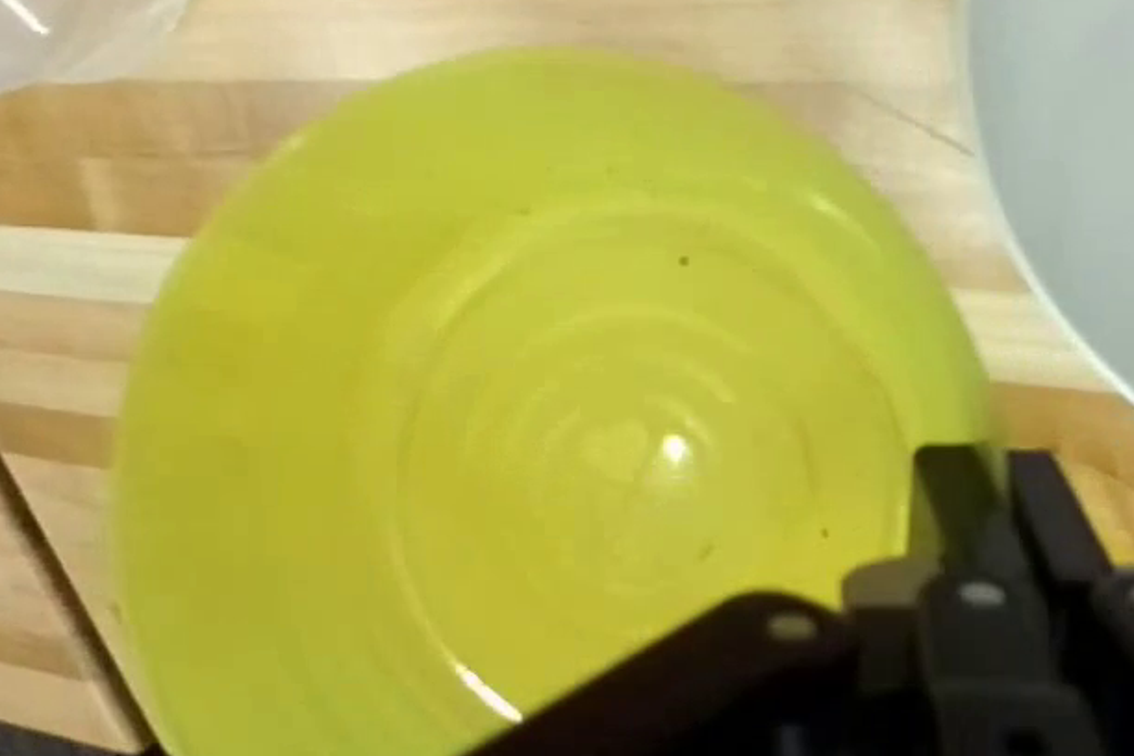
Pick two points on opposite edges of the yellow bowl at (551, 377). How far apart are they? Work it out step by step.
Physical size ≈ 11.3 cm
Edge pixels: (119, 572), (887, 207)
Size in pixels = √((887 - 119)² + (572 - 207)²) = 850 px
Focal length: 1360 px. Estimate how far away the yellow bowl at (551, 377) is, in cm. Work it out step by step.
Distance from the camera = focal length × physical size / size in pixels = 1360 × 11.3 / 850 = 18.1 cm
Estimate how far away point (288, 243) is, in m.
0.184
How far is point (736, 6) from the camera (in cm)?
30.9
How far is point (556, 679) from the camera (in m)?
0.204
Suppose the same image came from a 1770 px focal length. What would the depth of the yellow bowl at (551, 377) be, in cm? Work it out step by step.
Distance from the camera = focal length × physical size / size in pixels = 1770 × 11.3 / 850 = 23.5 cm
